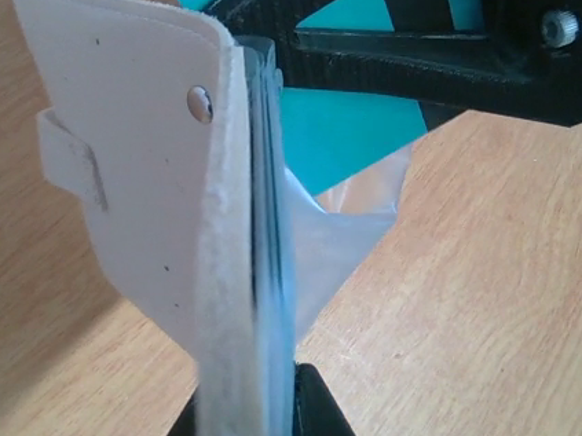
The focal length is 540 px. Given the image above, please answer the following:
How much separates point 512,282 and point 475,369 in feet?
0.171

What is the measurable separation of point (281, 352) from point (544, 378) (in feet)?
0.816

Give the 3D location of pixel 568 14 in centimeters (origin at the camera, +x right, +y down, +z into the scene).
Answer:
(4.8, -3.6, 9.5)

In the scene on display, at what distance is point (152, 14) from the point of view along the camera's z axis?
9.6cm

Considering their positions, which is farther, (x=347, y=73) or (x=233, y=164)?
(x=347, y=73)

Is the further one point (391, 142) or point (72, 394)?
point (72, 394)

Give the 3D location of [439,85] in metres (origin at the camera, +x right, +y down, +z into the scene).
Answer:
(0.029, -0.026, 0.106)

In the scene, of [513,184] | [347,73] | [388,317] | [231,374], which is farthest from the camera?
[513,184]

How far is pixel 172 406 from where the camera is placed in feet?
0.692

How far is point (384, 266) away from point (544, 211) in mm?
112

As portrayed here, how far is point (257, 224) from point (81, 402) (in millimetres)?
155

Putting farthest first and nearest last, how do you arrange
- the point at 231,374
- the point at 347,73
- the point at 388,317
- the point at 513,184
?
the point at 513,184 → the point at 388,317 → the point at 347,73 → the point at 231,374

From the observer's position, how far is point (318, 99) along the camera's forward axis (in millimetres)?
111

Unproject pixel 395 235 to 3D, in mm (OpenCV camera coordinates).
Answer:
(51, 9, 268)

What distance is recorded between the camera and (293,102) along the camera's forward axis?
0.109m

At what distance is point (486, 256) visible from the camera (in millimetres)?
287

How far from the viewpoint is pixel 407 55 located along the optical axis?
0.103 meters

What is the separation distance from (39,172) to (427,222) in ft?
0.604

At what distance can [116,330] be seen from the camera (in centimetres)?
20.9

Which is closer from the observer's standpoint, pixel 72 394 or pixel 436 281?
pixel 72 394

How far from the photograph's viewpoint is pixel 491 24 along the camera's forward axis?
0.360ft

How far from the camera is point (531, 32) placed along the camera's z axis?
102 mm

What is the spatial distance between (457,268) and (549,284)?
0.060 m
